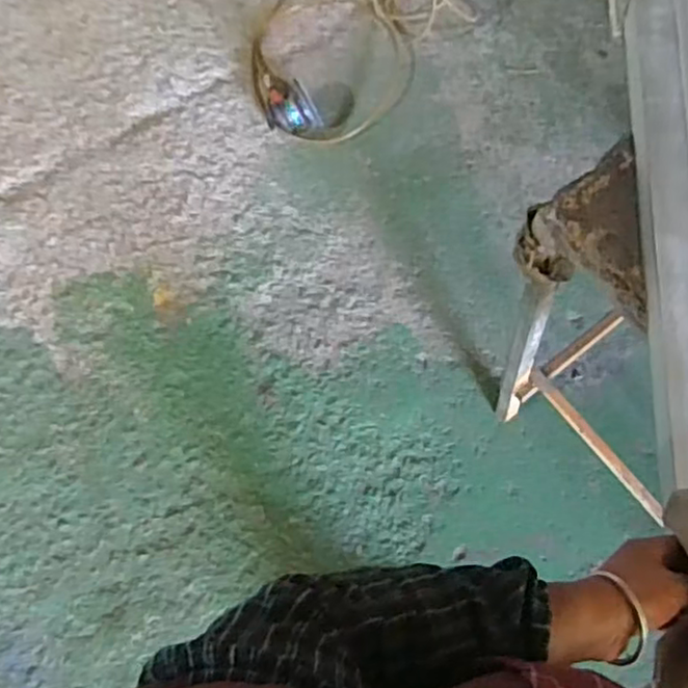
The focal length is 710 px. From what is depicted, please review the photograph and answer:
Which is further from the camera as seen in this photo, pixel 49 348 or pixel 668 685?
pixel 49 348

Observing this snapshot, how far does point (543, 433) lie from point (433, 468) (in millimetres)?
232

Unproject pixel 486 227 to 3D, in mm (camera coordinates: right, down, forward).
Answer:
(325, -252, 1614)

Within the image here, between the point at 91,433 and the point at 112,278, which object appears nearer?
the point at 91,433

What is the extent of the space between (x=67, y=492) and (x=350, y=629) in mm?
1247

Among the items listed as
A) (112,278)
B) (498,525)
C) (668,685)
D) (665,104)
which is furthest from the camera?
(112,278)

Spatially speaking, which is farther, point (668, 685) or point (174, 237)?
point (174, 237)

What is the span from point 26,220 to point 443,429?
1039 millimetres

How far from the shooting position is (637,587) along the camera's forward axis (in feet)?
1.422

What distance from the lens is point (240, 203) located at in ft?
5.657

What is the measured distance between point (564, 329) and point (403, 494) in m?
0.499

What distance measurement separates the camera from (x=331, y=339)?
1553mm

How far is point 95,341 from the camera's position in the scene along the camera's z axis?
160.6cm

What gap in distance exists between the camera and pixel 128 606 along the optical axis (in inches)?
53.07

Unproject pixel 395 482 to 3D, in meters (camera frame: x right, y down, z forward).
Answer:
(0.106, 0.281, 1.402)

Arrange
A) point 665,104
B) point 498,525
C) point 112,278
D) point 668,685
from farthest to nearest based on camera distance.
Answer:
1. point 112,278
2. point 498,525
3. point 665,104
4. point 668,685

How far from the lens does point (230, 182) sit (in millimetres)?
1748

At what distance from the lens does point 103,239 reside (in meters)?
1.714

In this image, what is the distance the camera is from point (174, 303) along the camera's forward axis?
162.1 cm

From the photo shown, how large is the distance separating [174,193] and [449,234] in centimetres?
63.1

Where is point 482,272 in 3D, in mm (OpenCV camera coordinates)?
(307, -148, 1561)

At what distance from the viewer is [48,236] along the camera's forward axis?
5.667 ft

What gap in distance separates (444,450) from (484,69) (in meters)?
0.965
